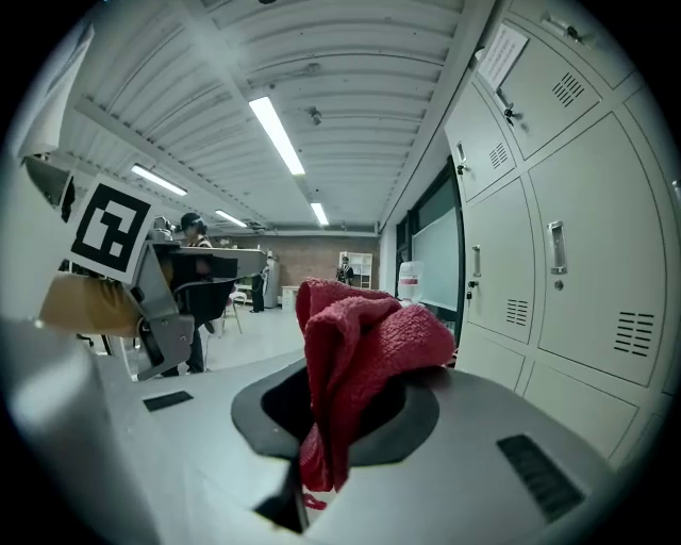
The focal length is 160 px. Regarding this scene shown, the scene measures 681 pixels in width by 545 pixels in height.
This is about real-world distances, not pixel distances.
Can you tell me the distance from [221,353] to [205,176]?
10.272 ft

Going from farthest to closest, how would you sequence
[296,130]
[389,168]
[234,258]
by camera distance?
[389,168] > [296,130] > [234,258]

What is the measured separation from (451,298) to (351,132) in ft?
7.820

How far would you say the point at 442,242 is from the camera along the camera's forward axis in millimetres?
1963

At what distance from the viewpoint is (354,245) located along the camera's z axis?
15.115 feet

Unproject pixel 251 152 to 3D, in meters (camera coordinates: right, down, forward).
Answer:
(-1.331, -1.755, 1.937)

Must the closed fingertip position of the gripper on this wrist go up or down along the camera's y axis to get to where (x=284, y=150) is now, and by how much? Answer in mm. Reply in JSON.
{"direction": "up", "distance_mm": 1423}

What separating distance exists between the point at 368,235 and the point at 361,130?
306.7 cm

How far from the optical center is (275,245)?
472.1 centimetres

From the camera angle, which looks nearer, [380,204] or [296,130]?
[296,130]

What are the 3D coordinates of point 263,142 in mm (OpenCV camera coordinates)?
(-1057, -1753, 1757)

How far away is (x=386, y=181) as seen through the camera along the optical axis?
2683 mm

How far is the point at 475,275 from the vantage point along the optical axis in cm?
46.2

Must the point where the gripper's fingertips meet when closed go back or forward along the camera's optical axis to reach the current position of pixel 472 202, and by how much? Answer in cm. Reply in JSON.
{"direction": "forward", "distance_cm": 35.6}

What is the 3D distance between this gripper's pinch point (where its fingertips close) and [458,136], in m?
0.873

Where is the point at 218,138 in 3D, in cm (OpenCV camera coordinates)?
(-168.5, -181.2, 154.5)

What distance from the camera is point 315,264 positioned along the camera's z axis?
4.588 meters

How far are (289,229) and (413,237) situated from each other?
3.430 metres

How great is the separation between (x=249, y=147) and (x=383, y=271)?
3.830 m

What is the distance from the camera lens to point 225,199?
303.5 centimetres

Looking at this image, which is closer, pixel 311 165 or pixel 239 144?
pixel 239 144

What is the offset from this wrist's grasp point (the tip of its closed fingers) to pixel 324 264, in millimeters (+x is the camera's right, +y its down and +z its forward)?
(-453, -188, 4476)

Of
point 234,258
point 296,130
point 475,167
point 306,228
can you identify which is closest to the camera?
point 234,258

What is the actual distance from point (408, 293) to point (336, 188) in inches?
96.34

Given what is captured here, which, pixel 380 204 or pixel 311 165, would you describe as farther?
pixel 380 204

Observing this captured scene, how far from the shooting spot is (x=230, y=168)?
87.49 inches

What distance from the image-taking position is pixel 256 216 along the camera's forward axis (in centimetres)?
417.9
